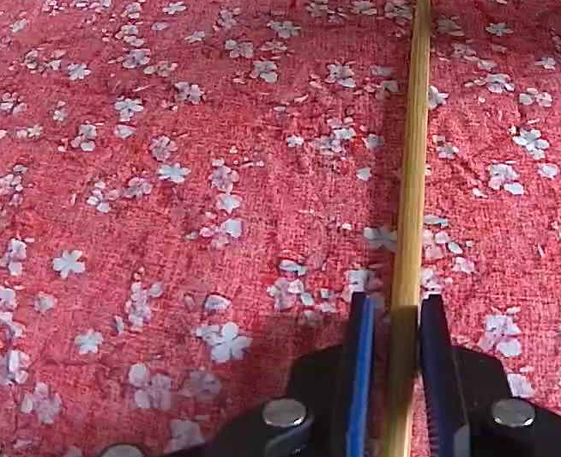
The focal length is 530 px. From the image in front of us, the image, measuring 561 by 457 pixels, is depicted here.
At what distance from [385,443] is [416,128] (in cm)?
9.7

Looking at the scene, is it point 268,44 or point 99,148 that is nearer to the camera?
point 99,148

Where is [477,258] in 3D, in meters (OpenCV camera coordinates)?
(0.053, 0.009, 0.136)

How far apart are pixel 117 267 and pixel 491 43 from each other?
161 mm

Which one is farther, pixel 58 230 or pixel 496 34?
pixel 496 34

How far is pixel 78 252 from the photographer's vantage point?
0.152m

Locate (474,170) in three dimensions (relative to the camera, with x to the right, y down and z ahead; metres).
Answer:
(0.059, -0.018, 0.154)

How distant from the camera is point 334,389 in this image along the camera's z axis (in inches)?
3.54

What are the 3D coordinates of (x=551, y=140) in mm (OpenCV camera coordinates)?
(90, -29, 157)

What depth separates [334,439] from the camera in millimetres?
78

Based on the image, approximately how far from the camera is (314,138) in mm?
168

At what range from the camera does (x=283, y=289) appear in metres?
0.139

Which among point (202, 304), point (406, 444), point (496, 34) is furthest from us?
point (496, 34)

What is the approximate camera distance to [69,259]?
5.96 inches

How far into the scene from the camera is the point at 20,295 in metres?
0.146

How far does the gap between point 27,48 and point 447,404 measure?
0.770ft

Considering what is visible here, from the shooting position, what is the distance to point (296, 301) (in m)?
0.136

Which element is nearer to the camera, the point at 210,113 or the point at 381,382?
the point at 381,382

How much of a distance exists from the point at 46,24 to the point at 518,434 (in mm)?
257

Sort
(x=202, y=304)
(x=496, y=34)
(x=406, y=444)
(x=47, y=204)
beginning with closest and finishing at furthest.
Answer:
(x=406, y=444), (x=202, y=304), (x=47, y=204), (x=496, y=34)

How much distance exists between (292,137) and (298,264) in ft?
0.155

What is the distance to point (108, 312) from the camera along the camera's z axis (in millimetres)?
140

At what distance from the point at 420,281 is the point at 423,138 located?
4.9cm
